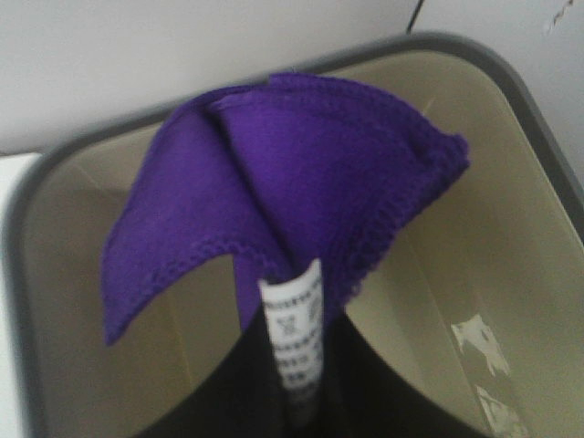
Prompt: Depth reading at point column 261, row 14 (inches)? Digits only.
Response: 15.6

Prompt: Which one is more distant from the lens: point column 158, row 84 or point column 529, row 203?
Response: point column 158, row 84

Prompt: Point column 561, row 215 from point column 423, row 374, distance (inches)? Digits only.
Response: 7.3

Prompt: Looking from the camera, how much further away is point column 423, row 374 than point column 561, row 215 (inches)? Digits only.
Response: 4.8

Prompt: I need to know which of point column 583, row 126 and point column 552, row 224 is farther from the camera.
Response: point column 583, row 126

